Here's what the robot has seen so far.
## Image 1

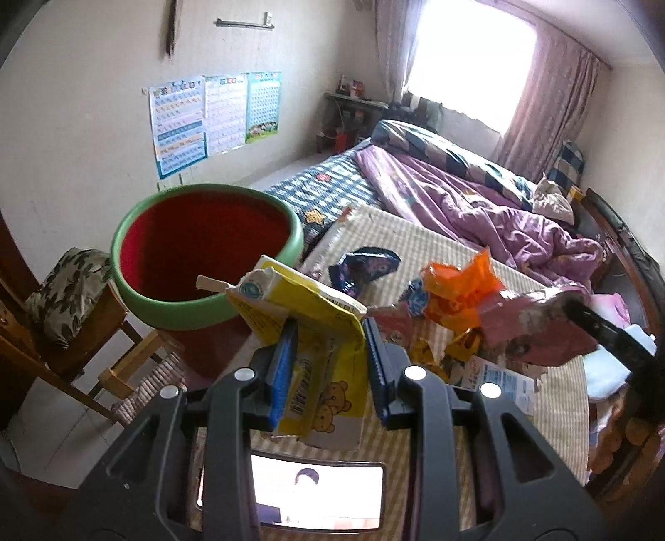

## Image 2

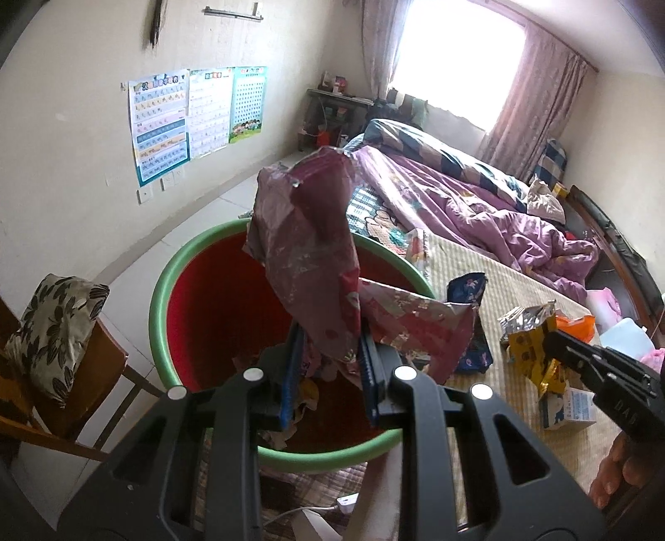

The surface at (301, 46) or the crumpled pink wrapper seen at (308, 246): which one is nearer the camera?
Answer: The crumpled pink wrapper seen at (308, 246)
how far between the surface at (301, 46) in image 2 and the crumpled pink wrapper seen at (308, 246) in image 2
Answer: About 250.2 cm
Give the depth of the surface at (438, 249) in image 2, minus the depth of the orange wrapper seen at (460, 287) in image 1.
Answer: 16.3 cm
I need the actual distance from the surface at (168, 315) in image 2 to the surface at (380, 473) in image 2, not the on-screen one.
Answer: About 20.9 cm
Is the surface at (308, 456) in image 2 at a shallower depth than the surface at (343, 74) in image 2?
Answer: Yes
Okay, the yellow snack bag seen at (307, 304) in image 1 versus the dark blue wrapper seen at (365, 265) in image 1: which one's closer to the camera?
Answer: The yellow snack bag
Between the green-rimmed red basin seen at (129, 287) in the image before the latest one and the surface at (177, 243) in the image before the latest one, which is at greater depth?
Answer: The surface at (177, 243) in the image before the latest one
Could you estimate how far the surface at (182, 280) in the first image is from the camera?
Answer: About 38.0 cm
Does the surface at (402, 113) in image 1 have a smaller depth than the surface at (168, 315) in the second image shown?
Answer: No
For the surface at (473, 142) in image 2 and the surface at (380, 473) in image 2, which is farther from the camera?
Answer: The surface at (473, 142) in image 2
